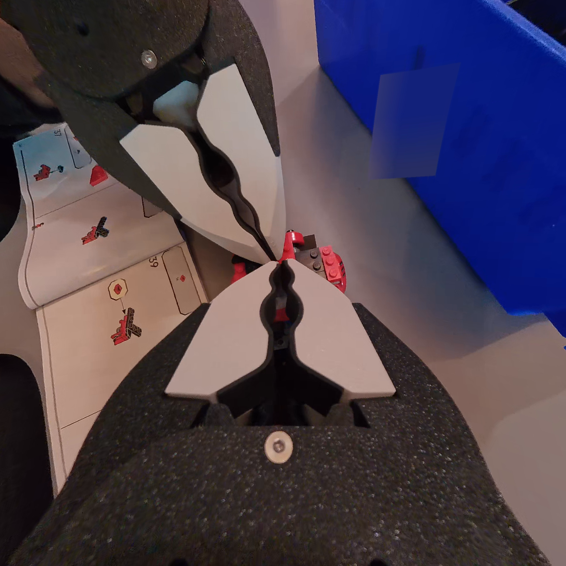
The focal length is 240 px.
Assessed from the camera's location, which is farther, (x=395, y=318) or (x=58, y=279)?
(x=58, y=279)

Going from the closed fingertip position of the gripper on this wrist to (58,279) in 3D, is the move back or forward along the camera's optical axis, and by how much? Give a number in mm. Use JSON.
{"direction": "forward", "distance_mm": 40}

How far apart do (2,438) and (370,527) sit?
0.22 metres

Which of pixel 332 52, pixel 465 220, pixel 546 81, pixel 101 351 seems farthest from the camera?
pixel 332 52

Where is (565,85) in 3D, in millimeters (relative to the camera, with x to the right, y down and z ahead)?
(84, -59, 71)

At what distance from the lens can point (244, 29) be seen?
0.10m

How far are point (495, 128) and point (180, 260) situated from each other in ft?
0.63

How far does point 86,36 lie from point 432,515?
6.88 inches

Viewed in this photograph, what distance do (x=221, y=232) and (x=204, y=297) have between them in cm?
6.3

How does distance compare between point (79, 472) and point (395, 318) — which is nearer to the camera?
point (79, 472)

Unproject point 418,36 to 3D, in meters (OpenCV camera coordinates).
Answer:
(0.063, -0.114, 0.110)

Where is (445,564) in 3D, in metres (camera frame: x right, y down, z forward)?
(0.025, 0.043, 0.036)

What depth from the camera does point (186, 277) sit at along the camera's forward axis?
7.02 inches

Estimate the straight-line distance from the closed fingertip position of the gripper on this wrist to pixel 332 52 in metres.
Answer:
0.19

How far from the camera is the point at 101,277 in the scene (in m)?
0.18

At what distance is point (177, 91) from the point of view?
0.12 metres

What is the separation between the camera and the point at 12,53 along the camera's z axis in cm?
12.6

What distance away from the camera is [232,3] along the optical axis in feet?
0.32

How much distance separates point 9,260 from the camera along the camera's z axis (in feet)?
0.67

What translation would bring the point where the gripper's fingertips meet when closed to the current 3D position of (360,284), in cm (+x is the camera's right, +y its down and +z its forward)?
(5.4, 1.1, 2.1)

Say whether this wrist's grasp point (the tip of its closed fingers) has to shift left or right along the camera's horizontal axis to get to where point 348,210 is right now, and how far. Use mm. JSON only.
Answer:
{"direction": "right", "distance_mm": 51}

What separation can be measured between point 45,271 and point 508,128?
0.29 metres

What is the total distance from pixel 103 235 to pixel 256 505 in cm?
21.9

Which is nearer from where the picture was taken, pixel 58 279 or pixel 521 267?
pixel 521 267

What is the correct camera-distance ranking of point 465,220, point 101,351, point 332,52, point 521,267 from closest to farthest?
point 521,267
point 465,220
point 101,351
point 332,52

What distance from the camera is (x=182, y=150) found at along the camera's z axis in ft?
0.36

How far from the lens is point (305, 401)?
0.241 feet
